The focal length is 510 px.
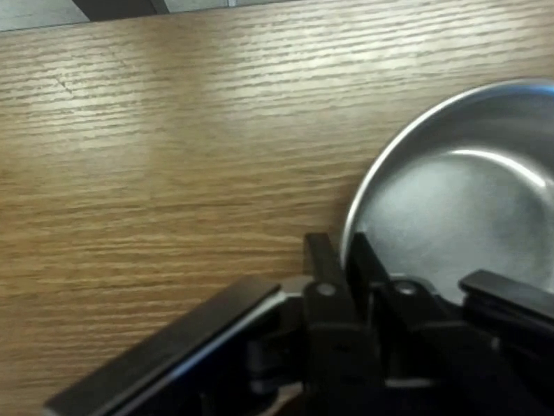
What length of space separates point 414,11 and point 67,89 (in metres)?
0.15

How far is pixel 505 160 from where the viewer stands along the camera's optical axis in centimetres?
20.6

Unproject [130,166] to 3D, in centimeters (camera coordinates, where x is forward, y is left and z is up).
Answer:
(21.8, 6.3, 1.8)

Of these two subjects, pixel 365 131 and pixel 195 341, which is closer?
pixel 195 341

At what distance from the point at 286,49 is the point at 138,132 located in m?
0.07

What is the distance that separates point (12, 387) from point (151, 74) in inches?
5.89

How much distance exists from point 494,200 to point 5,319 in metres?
0.21

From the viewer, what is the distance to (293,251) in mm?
221

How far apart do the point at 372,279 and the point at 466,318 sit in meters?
0.03

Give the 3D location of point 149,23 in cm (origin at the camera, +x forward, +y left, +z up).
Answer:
(21.7, 5.5, 7.8)

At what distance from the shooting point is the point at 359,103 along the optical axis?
0.723 ft

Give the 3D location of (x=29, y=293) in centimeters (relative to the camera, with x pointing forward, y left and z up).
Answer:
(21.8, 10.8, -3.7)

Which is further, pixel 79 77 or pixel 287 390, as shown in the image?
pixel 79 77

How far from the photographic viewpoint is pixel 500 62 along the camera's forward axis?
22.1 centimetres

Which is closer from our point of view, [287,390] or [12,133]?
[287,390]

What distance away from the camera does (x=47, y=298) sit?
0.22 m

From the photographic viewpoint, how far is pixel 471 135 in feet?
0.65

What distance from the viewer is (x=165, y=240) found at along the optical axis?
0.720 feet

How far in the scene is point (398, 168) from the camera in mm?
207

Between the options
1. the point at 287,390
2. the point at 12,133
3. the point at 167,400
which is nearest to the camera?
the point at 167,400

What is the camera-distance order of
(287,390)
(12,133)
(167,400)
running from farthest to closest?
(12,133), (287,390), (167,400)

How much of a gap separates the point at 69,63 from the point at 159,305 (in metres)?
0.11

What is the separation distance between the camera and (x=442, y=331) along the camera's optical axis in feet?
0.35
